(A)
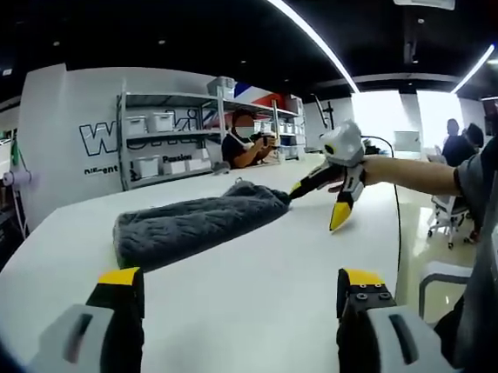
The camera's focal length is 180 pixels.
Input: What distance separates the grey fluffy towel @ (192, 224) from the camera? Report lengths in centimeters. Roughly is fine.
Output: Roughly 27 cm.
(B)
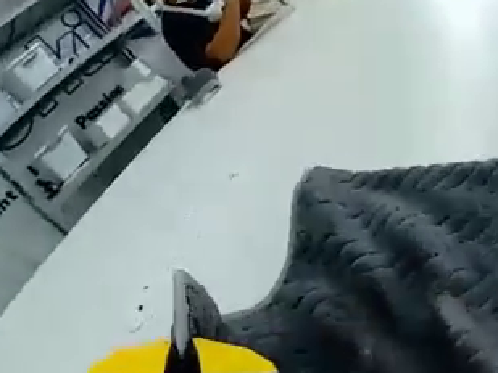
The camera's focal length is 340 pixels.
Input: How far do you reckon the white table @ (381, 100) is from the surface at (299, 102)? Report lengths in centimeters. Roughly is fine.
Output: Looks like 19 cm.
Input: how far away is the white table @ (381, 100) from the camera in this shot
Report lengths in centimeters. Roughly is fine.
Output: Roughly 42 cm.
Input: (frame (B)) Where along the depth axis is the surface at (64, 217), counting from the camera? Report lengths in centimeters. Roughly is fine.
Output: That's 226 cm.
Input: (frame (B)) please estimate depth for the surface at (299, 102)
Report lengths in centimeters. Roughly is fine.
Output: The camera is 58 cm from the surface at (299, 102).
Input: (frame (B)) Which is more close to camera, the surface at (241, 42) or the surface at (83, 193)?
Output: The surface at (241, 42) sits closer.
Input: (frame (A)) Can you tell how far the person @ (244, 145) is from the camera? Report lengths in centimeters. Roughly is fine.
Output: Maybe 171 cm.
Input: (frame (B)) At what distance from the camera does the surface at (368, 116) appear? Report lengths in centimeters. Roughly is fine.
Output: Looks like 42 cm.
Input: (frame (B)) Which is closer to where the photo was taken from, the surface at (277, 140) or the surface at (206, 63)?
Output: It looks like the surface at (277, 140) is nearer.
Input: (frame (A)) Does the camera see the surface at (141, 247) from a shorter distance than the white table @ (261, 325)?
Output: No.
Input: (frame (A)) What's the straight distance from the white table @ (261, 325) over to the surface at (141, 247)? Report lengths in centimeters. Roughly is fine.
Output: It's about 18 cm.
